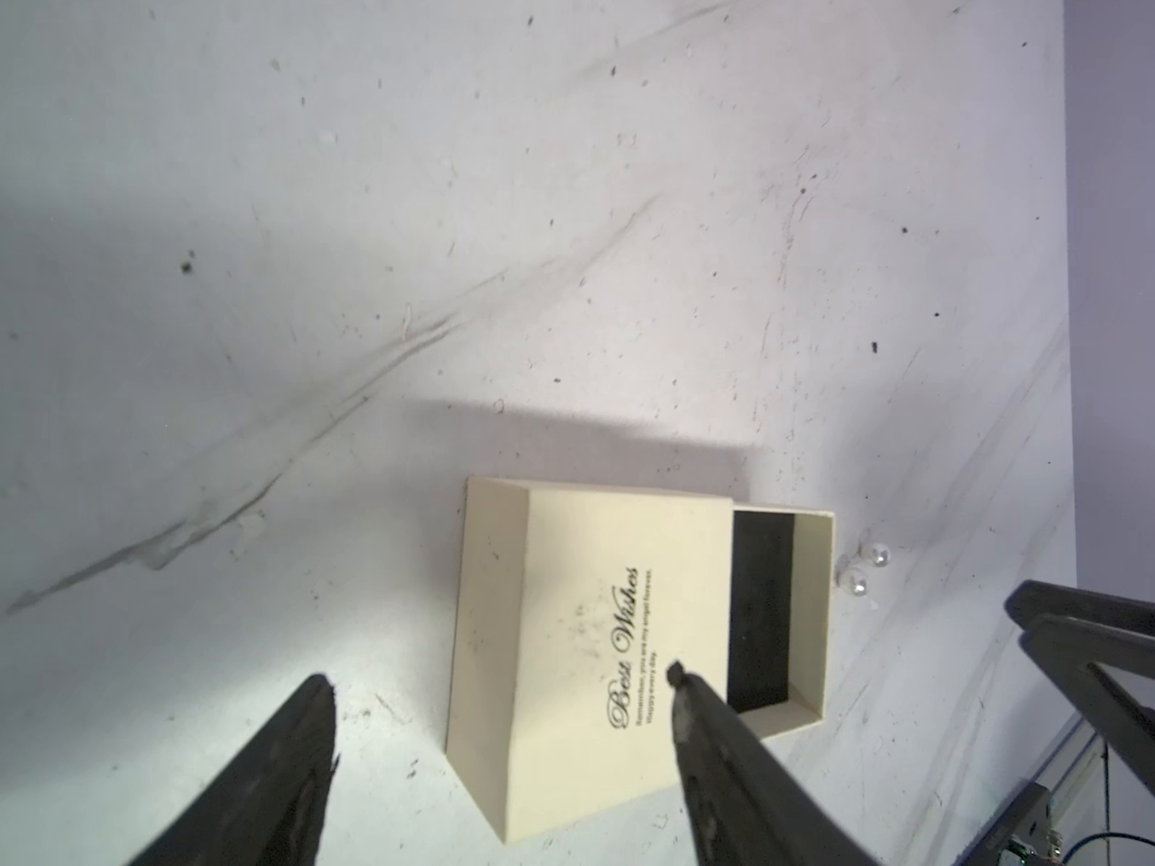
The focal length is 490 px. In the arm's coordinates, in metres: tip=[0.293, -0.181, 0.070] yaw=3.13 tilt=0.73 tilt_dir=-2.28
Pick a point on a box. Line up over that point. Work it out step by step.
Box: at (615, 582)
Where the gripper would land: (419, 622)
Offset right in the picture ≈ 0.044 m
Offset up in the picture ≈ 0.013 m
Picture right, in the arm's axes = (cos(yaw), sin(yaw)) = (cos(3.13), sin(3.13)) = (-1.000, 0.012)
Picture up, in the arm's axes = (-sin(yaw), cos(yaw)) = (-0.012, -1.000)
Move = offset right * picture right + offset up * picture up = 0.044 * (-1.000, 0.012) + 0.013 * (-0.012, -1.000) = (-0.044, -0.012) m
Goal = tip + move = (0.293, -0.181) + (-0.044, -0.012) = (0.249, -0.193) m
Length of the move = sqrt((-0.044)^2 + (-0.012)^2) = 0.046 m
Lined up before moving (within 0.02 m)? 0.046 >= 0.02, so no
